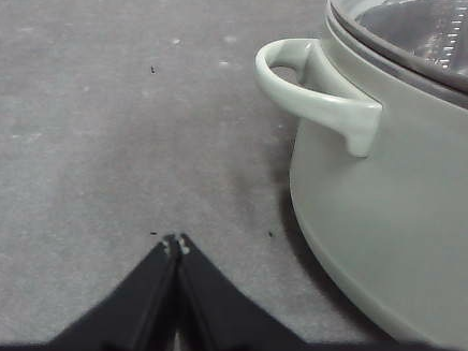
Where does the lid at (433, 11) sit, left or right, with respect to the gripper?
=> Right.
How much reach is still needed along the approach axis to get level with the lid at (433, 11)? A rough figure will do.
=> 20 cm.
